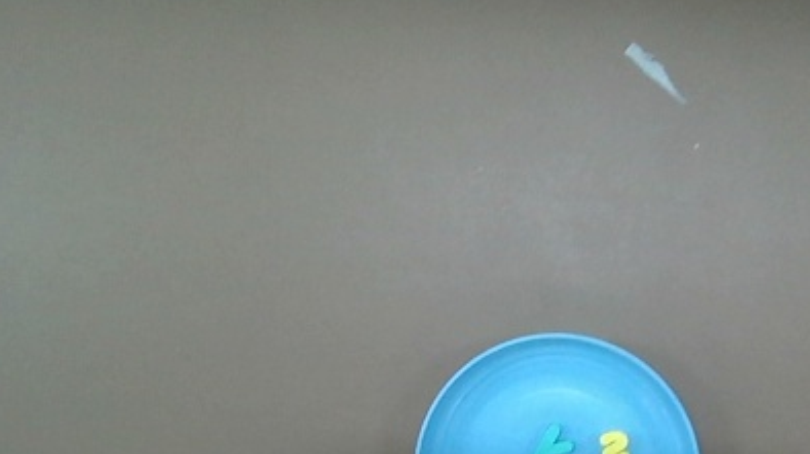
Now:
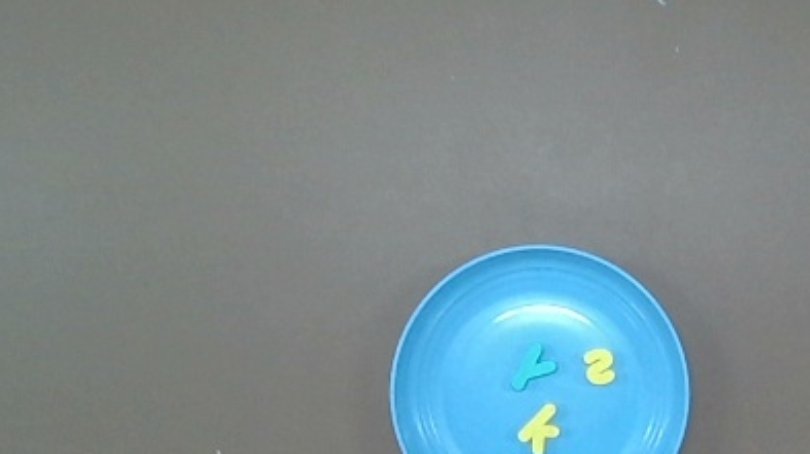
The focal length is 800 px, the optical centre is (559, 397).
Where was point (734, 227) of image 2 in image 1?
[748, 316]
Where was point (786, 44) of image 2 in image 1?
[802, 142]
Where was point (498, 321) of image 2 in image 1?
[519, 401]
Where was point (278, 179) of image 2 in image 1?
[313, 262]
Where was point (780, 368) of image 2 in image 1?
[789, 453]
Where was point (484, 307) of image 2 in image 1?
[505, 387]
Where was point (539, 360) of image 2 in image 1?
[557, 440]
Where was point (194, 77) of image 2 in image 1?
[237, 164]
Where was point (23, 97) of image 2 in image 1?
[79, 180]
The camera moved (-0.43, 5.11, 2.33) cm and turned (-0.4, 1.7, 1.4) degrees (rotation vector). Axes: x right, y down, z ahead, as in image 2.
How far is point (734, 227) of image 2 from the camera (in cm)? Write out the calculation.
Same point in image 1: (748, 316)
Lens distortion: small
With the camera's turn undone = (748, 316) rotated by (0.4, -1.7, -1.4) degrees = (721, 307)
Parallax in y = 307 - 227 = 80 px
Pixels from centre = 307 - 397 = -90 px
Depth = (focal length · move down - pixels from centre · move ahead) / parallax = (800 · 5.11 - (-90) · 2.33) / 80 = (4088 - (-209.7)) / 80 = 4297.7 / 80 = 53.7 cm
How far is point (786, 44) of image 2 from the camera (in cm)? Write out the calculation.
Same point in image 1: (802, 142)
Lens distortion: small
With the camera's turn undone = (802, 142) rotated by (0.4, -1.7, -1.4) degrees = (771, 132)
Parallax in y = 132 - 44 = 88 px
Pixels from centre = 132 - 397 = -265 px
Depth = (focal length · move down - pixels from centre · move ahead) / parallax = (800 · 5.11 - (-265) · 2.33) / 88 = (4088 - (-617.45)) / 88 = 4705.45 / 88 = 53.5 cm
